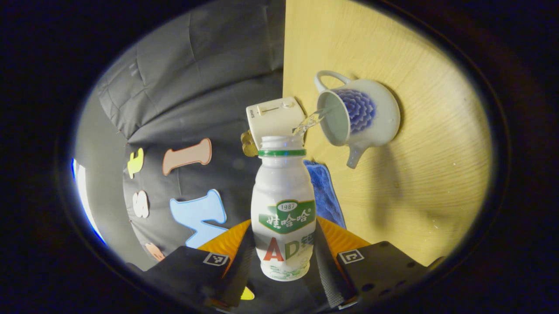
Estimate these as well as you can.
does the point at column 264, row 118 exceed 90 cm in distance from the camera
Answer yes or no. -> No.
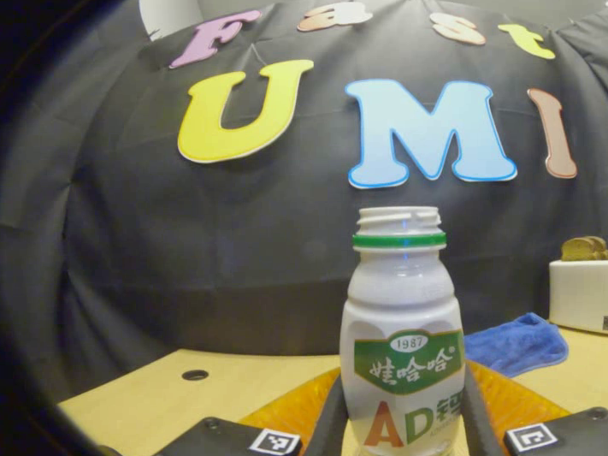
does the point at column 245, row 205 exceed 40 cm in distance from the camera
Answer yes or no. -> Yes.
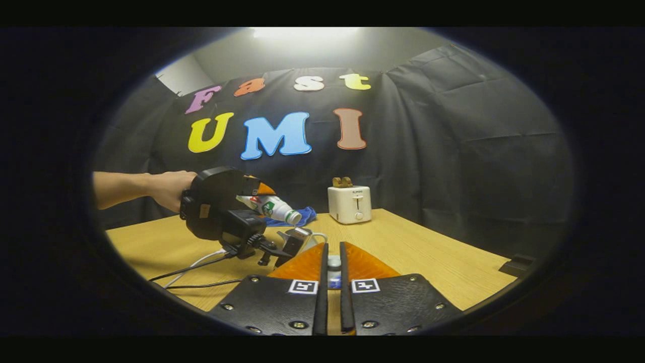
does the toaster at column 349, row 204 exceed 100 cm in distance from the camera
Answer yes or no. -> No.
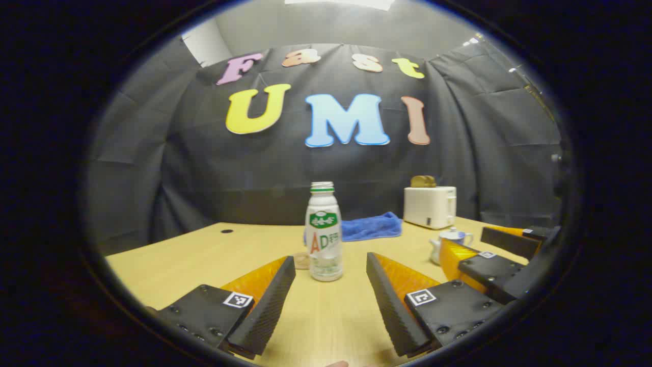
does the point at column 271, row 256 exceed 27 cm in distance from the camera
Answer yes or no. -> Yes.
